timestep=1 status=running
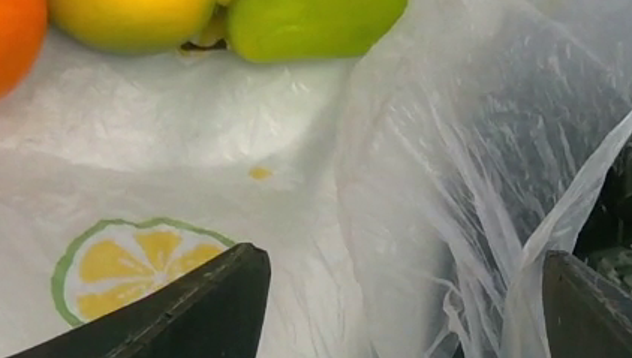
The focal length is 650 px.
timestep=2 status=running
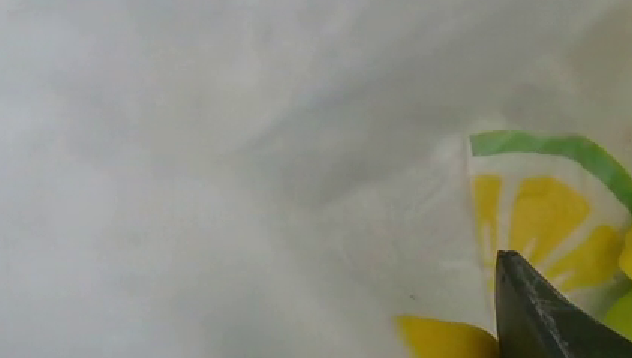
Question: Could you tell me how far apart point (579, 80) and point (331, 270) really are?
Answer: 8.3 centimeters

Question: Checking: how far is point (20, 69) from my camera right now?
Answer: 16.2 centimeters

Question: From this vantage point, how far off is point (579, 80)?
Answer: 16.4 centimeters

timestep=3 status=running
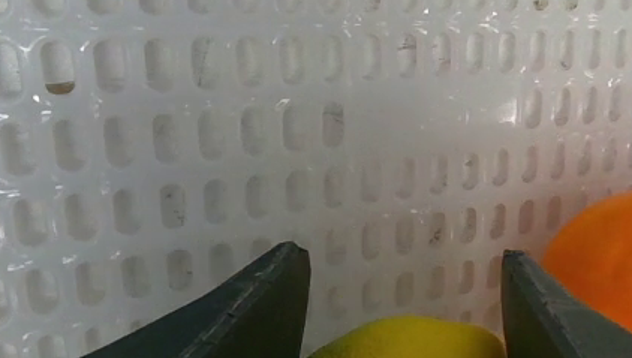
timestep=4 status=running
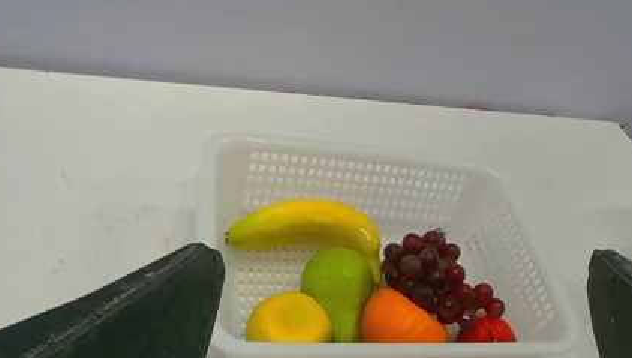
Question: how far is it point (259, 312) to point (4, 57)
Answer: 48.4 centimeters

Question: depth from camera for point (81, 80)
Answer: 85.8 centimeters

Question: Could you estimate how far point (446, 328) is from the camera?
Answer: 64.9 centimeters

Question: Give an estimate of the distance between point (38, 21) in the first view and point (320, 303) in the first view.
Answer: 16.0 centimeters

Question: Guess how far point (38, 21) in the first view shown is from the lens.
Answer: 23.9 centimeters

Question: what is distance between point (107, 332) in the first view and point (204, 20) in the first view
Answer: 20.2 centimeters

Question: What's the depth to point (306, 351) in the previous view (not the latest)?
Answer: 17.9 centimeters

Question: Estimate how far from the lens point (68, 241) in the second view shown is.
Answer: 17.1 centimeters

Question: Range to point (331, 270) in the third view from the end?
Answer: 17.4 centimeters

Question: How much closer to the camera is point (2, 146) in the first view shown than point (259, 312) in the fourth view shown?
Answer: 32.3 centimeters

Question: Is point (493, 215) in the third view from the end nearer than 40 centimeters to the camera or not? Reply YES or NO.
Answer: YES

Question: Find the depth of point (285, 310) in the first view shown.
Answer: 29.5 centimeters

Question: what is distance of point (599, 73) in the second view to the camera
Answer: 16.3 centimeters

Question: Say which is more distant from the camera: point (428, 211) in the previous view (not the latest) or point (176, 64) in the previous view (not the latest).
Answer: Point (428, 211) in the previous view (not the latest)

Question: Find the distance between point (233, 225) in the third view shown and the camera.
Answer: 16.5 centimeters

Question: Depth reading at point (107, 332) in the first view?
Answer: 9.8 centimeters

